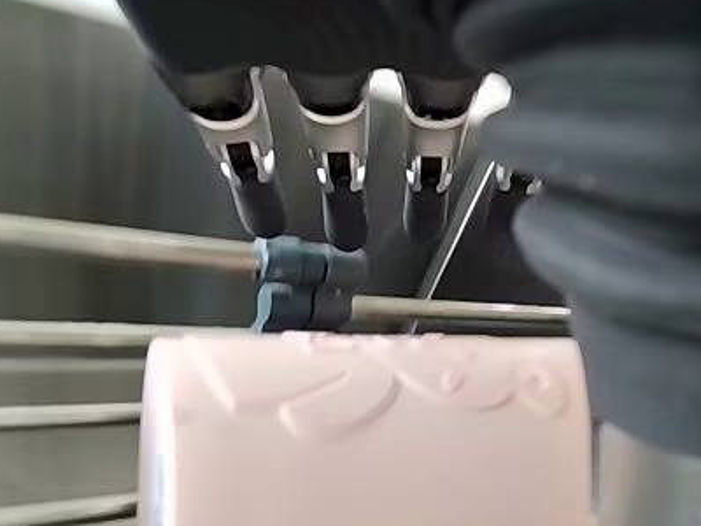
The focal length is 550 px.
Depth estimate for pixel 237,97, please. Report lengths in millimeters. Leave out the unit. 134
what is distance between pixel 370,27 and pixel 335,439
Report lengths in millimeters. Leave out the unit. 67
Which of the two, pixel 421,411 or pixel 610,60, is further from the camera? pixel 421,411
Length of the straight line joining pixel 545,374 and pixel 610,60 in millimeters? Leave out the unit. 71
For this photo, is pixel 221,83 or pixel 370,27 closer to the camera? pixel 370,27
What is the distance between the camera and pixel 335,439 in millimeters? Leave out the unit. 91
